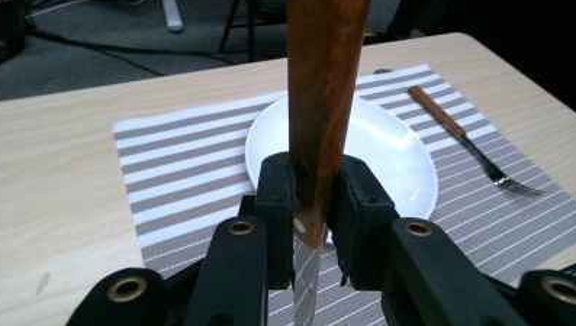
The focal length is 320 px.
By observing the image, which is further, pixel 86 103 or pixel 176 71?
pixel 176 71

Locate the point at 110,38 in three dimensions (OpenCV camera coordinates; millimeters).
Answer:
(-828, -583, 1461)

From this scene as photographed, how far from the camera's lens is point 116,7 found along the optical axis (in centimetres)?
162.6

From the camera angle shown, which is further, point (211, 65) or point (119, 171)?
point (211, 65)

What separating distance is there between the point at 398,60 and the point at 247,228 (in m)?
0.489

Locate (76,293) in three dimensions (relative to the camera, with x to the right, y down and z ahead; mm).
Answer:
(-156, 96, 228)

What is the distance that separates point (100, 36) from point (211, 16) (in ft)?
1.810

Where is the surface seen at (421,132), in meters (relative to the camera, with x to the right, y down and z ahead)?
(0.165, -0.038, 0.391)

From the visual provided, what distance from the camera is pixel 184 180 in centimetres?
30.1

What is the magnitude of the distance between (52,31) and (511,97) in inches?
70.38

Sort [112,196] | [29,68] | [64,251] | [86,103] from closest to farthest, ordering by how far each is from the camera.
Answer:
[64,251] < [112,196] < [86,103] < [29,68]

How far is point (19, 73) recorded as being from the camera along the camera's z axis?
48.65 inches

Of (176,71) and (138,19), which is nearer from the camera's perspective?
(176,71)

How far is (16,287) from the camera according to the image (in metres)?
0.226

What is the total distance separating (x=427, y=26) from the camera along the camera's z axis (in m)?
1.484

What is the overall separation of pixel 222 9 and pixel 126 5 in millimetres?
498

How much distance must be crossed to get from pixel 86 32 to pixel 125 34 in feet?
0.559

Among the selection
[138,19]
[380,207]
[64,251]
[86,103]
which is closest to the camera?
[380,207]

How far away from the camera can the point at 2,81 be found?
3.912 feet

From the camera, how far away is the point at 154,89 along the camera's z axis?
374 mm

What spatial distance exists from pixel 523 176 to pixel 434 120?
0.119 metres

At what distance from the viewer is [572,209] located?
0.351m

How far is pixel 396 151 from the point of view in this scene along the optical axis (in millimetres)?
355
